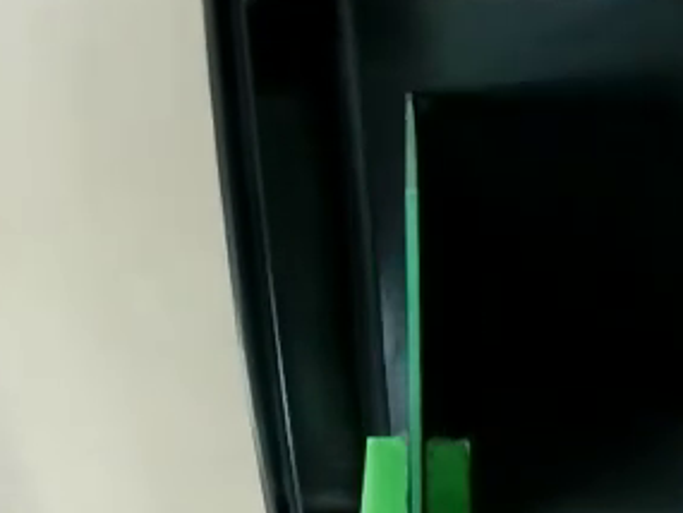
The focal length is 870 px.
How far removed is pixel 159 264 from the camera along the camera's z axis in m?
0.288

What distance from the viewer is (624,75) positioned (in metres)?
0.141

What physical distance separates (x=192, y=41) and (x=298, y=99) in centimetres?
6.6

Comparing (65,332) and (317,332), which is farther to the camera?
(65,332)

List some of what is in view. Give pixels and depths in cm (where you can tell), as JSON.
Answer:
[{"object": "glossy black ESD tray", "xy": [597, 262], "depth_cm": 15.5}, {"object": "green BCB", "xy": [410, 284]}]

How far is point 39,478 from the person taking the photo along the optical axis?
0.479 m

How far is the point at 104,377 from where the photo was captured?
35.3 cm

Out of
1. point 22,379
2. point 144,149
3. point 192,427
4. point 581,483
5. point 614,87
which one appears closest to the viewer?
point 614,87

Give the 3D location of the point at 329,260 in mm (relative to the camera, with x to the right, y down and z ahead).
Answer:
(-3, 1, 201)

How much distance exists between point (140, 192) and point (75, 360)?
124mm

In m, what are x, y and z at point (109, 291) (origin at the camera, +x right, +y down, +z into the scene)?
(-0.090, 0.013, 0.324)

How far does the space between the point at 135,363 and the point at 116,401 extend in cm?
3.6

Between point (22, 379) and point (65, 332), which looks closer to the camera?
point (65, 332)

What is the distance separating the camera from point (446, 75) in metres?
0.170

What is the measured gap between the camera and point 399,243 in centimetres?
19.5

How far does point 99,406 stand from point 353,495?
0.187 metres

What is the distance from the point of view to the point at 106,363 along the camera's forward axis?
346 millimetres

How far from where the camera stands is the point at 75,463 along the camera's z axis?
420mm
